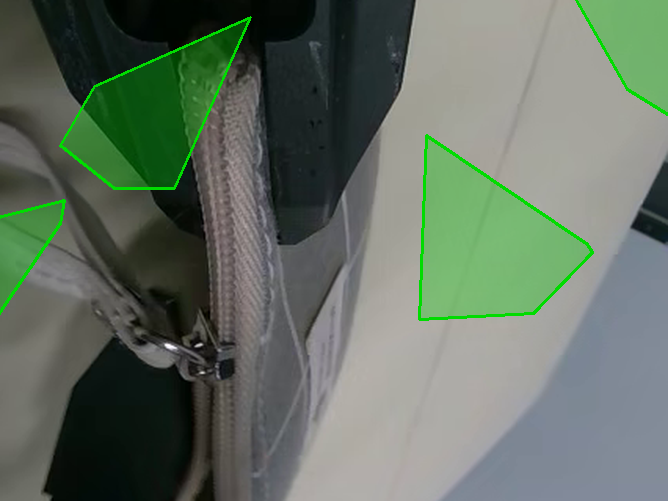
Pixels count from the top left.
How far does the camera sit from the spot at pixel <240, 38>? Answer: It's 0.060 m away.
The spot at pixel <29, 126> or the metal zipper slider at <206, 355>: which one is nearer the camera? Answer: Going with the metal zipper slider at <206, 355>.
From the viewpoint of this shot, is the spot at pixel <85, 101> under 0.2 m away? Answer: yes
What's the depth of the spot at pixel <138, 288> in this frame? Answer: Somewhere near 0.093 m.
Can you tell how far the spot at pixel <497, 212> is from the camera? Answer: It's 0.364 m away.
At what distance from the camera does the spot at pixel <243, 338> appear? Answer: I'd say 0.081 m.
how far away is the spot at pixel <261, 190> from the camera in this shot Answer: The spot at pixel <261, 190> sits about 0.070 m away.
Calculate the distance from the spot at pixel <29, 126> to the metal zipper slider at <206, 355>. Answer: Around 0.064 m.
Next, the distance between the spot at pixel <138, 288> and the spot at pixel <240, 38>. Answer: Straight line: 0.047 m.
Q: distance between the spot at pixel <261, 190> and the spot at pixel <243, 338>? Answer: 0.022 m
